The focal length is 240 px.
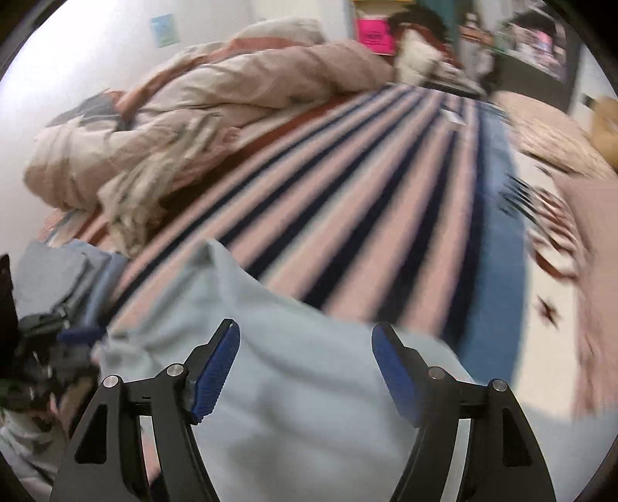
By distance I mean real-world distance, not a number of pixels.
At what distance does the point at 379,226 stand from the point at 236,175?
0.848 ft

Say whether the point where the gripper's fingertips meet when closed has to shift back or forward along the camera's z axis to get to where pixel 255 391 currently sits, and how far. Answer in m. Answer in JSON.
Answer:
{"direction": "forward", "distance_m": 0.027}

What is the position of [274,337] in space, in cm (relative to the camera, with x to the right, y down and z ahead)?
(-2.2, 5.9, 17.9)

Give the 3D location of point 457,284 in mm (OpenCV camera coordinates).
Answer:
(150, 22, 196)

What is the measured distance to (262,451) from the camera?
128 mm

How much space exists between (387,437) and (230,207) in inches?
12.81

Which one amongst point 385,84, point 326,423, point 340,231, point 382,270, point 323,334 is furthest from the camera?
point 385,84

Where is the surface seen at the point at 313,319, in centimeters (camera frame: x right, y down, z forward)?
(0.8, 4.6, 18.7)

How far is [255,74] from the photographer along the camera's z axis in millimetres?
447

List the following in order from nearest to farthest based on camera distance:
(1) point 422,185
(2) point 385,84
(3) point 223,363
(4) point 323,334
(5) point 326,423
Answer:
(3) point 223,363, (5) point 326,423, (4) point 323,334, (1) point 422,185, (2) point 385,84

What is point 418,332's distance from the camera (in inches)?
6.95

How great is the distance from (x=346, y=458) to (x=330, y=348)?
85 mm

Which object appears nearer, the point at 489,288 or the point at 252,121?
the point at 489,288

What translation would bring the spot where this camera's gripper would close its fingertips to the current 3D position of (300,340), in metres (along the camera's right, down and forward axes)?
(-0.004, 0.023, 0.047)

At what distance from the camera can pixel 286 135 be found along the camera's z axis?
1.518ft

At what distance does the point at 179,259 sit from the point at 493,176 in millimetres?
501

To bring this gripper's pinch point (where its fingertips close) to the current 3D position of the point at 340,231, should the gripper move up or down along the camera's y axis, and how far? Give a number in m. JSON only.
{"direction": "up", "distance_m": 0.071}

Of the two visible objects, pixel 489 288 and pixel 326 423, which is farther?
pixel 489 288

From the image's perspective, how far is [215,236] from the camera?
28.8 centimetres

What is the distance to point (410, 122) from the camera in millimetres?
450

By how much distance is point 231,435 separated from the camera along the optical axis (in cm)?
13.6

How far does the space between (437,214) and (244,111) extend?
52.6 cm

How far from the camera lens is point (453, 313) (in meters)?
0.18

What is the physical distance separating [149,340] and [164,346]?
0.02 metres

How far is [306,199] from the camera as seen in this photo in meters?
0.31

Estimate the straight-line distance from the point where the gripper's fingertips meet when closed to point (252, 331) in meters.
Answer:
0.07

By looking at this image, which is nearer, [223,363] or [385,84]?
[223,363]
